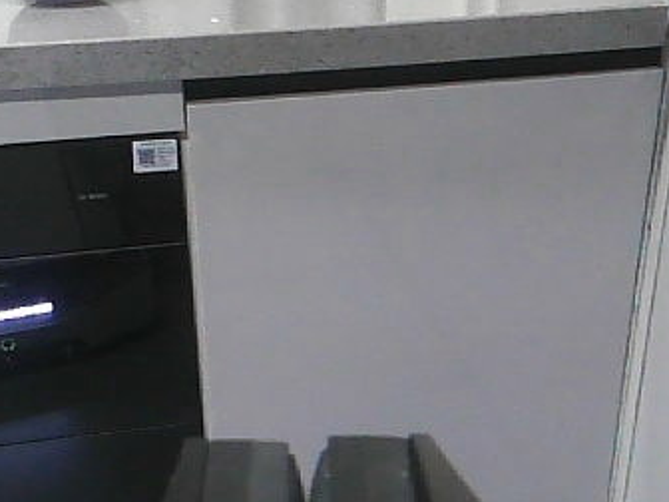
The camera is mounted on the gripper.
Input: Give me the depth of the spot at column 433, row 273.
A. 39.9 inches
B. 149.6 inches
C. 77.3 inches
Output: A.
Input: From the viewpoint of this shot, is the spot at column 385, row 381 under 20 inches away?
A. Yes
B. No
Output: B.
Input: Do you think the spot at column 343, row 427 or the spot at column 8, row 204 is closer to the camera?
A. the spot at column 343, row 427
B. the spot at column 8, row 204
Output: B.
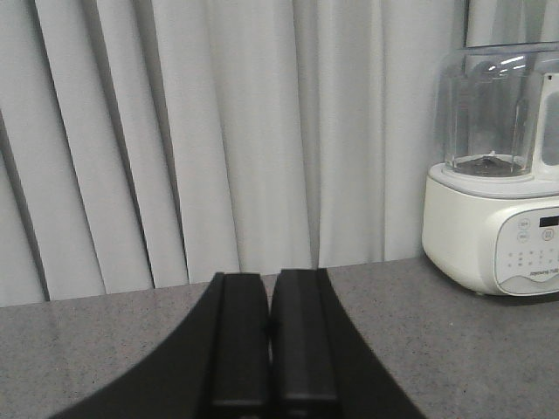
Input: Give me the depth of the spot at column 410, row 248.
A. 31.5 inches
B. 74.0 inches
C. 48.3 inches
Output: A.
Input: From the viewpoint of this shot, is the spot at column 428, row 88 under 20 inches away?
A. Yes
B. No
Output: B.
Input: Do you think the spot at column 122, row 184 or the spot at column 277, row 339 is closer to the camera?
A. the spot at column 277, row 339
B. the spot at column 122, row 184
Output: A.
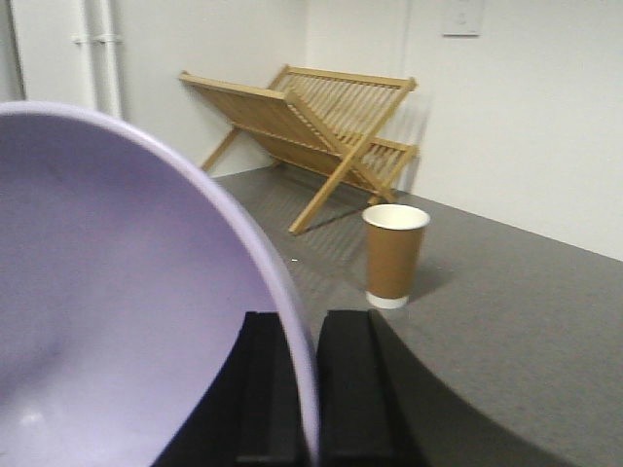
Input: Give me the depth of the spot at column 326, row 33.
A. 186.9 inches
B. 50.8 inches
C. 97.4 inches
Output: B.
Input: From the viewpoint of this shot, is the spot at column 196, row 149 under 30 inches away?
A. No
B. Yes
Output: A.
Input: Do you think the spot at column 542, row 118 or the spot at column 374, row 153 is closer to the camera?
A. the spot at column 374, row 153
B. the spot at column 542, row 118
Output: B.
